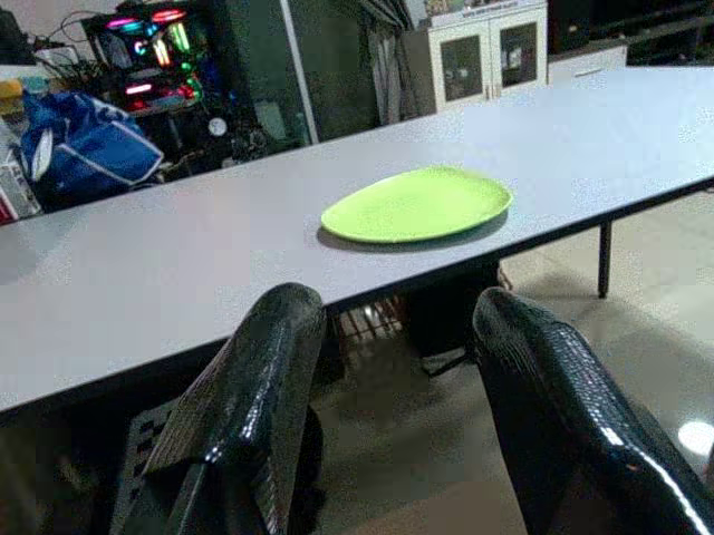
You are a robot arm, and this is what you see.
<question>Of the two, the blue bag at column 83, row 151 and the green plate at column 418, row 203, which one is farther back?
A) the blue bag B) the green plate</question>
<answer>A</answer>
